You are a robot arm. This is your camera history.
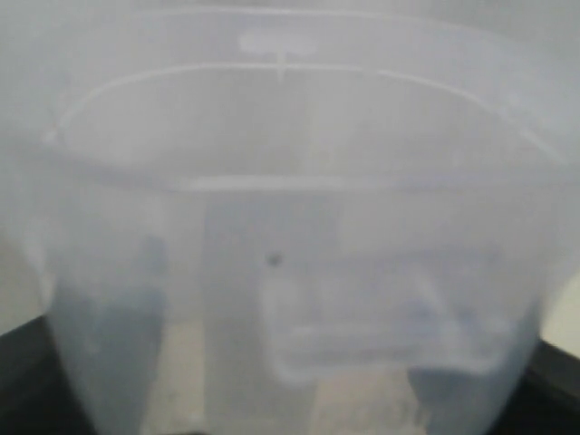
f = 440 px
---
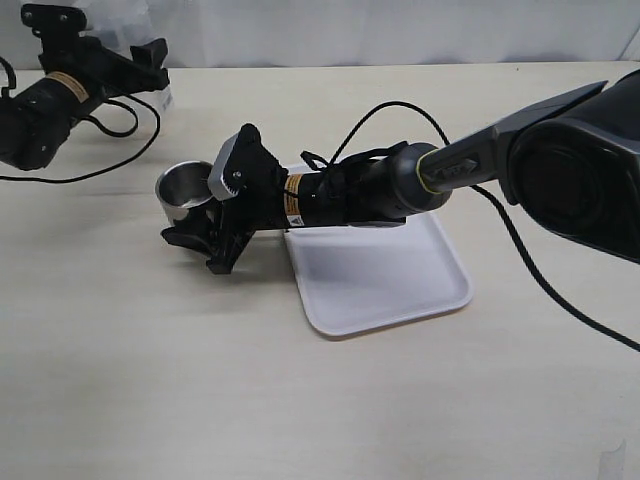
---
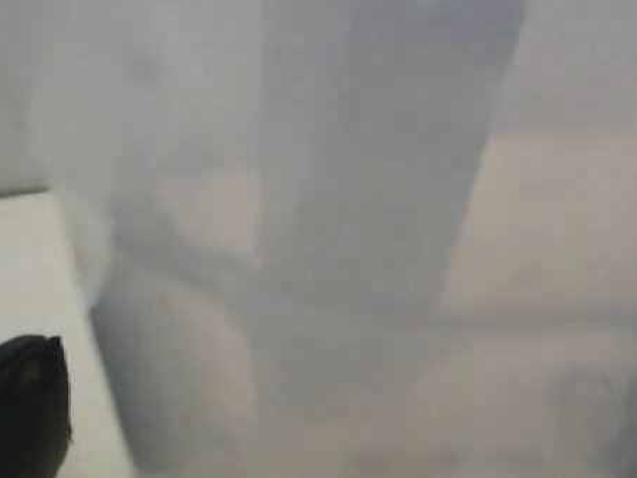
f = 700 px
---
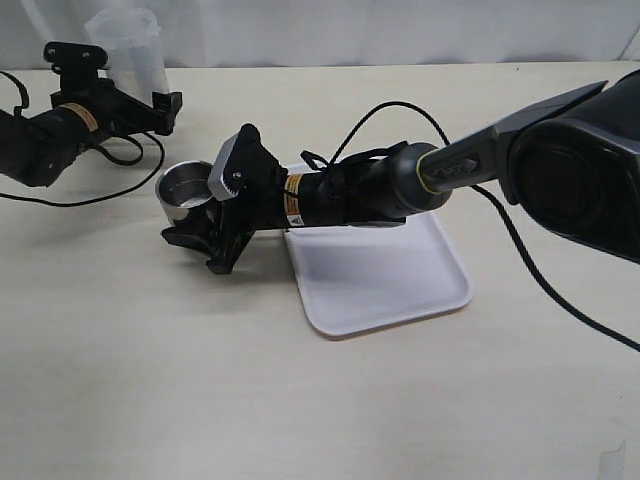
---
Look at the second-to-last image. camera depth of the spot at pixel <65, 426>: 11.4 centimeters
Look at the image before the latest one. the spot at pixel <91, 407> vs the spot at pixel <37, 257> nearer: the spot at pixel <91, 407>
